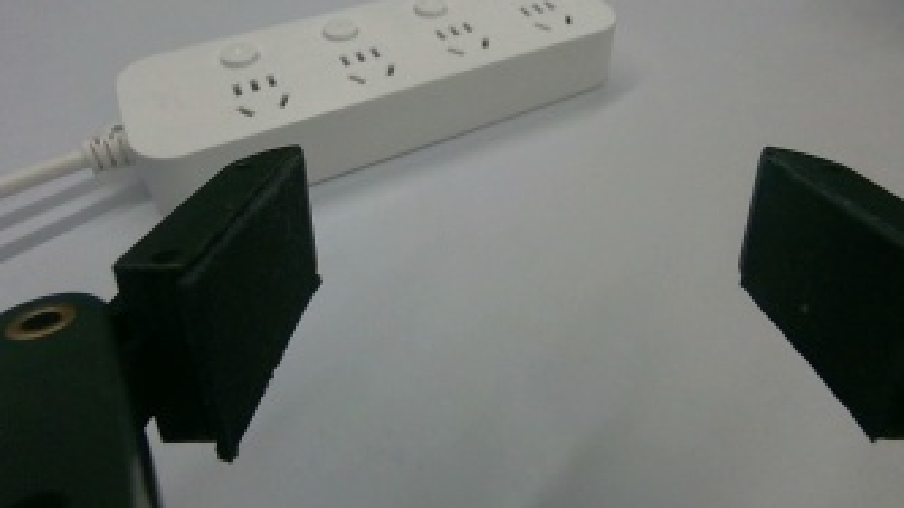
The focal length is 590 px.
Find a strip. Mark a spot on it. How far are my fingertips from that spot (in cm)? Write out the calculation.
Where the fingertips would meet: at (514, 183), depth ~ 10.8 cm
Strip: at (365, 74), depth ~ 22.6 cm
Ahead = object depth - fingertip depth = 22.6 - 10.8 = 11.8 cm
Right of the fingertips ~ -5.2 cm
Down from the fingertips ~ -4.7 cm
Straight-line distance = sqrt(ahead**2 + right**2 + down**2) = sqrt(11.8**2 + (-5.2)**2 + (-4.7)**2) = 13.7 cm
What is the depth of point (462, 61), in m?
0.23
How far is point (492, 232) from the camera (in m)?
0.22
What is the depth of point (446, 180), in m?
0.23
